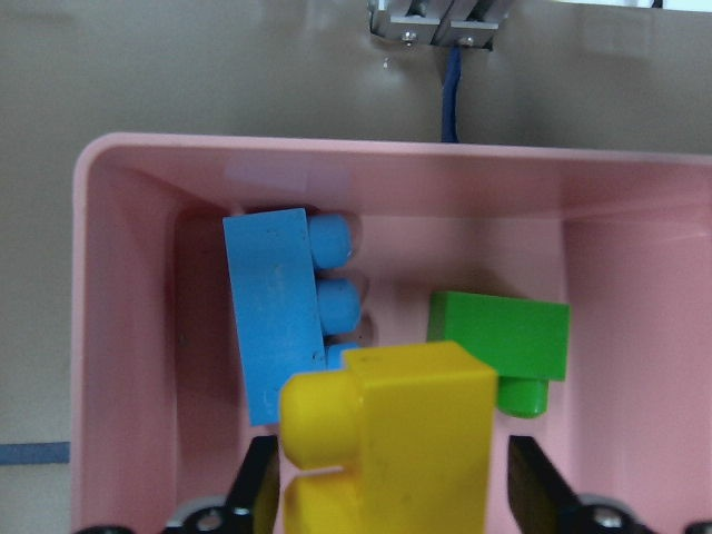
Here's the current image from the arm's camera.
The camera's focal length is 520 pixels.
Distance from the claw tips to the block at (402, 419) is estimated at 26 mm.
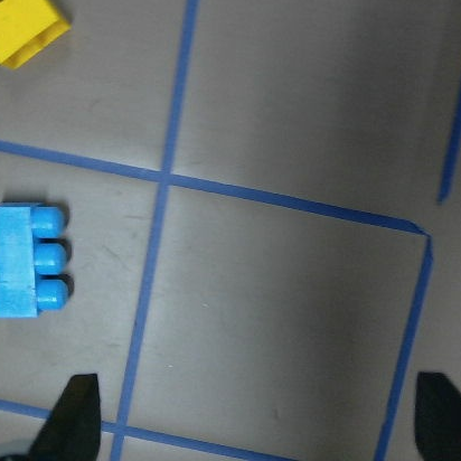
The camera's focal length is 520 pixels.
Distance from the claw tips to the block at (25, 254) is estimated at 324 mm.
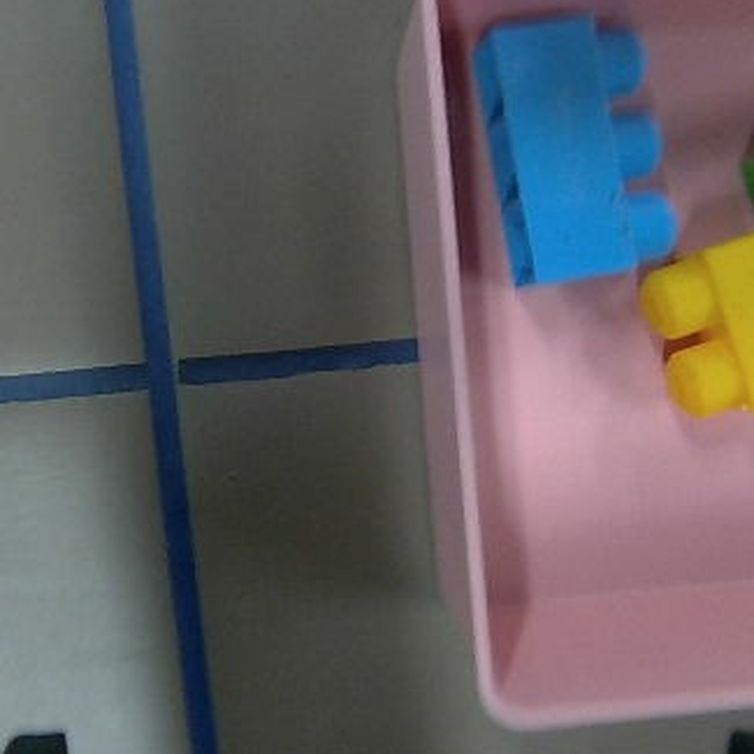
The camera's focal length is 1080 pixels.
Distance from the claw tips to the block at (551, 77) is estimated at 281 mm.
